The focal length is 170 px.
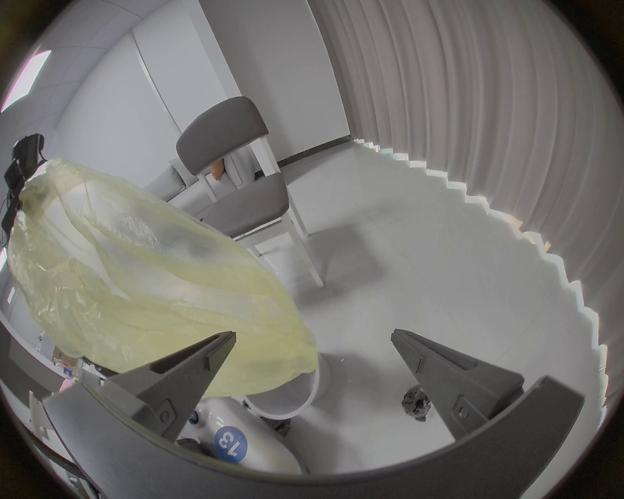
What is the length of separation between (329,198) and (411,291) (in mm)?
878

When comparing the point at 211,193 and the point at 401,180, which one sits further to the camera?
the point at 401,180

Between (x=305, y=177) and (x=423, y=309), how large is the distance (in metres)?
1.531

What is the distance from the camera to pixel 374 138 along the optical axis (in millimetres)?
1566

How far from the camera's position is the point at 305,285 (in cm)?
78.6

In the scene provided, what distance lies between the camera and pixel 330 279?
765 millimetres

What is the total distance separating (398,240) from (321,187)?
848 millimetres

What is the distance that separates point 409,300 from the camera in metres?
0.579

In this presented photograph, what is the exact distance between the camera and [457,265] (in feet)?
1.923

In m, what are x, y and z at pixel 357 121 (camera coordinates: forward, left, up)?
(1.705, -0.558, 1.552)

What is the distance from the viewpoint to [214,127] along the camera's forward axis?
516mm

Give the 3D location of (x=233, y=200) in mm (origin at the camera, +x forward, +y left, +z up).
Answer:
(615, 308, 192)

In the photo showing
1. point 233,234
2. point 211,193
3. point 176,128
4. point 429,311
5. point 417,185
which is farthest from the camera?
point 176,128

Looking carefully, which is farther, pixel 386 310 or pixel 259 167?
pixel 259 167

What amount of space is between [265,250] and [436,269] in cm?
94.4

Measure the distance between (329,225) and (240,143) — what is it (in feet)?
2.143

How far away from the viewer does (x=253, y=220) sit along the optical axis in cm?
44.7

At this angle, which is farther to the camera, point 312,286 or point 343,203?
point 343,203

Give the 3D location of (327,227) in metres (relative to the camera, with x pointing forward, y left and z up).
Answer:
(1.013, -0.097, 0.134)

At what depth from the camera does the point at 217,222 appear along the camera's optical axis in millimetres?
528

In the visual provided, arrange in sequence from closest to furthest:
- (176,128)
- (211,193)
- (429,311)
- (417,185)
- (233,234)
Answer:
(233,234) → (429,311) → (211,193) → (417,185) → (176,128)

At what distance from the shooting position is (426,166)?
1.122 metres

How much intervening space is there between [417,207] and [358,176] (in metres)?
0.617
